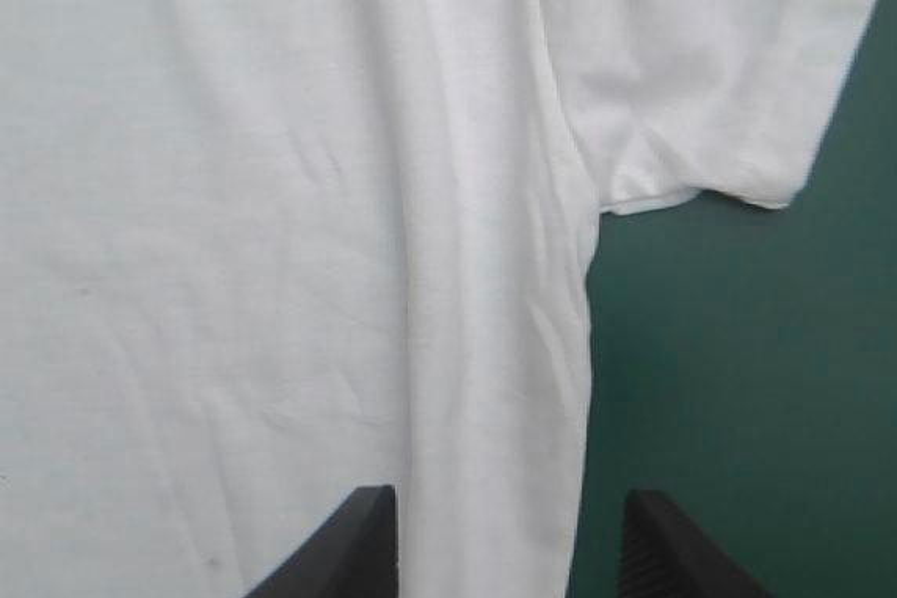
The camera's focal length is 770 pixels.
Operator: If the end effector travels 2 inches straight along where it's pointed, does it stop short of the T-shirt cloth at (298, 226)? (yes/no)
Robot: yes
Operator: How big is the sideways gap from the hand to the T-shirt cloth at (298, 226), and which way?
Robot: left: 0.064 meters
